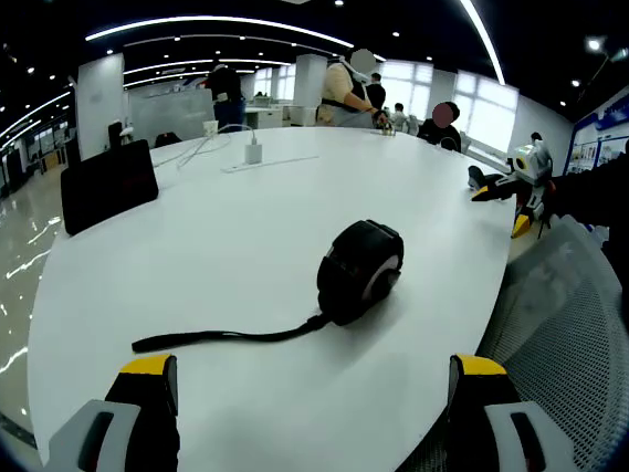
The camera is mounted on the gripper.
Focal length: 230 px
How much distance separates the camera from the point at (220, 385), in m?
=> approximately 0.147 m
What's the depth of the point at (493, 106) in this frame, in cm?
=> approximately 339.4 cm
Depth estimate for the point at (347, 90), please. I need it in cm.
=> approximately 141.6 cm
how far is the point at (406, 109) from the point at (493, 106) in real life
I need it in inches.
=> approximately 89.3 in
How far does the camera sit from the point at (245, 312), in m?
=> approximately 0.213 m
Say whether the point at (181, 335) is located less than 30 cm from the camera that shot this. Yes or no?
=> yes
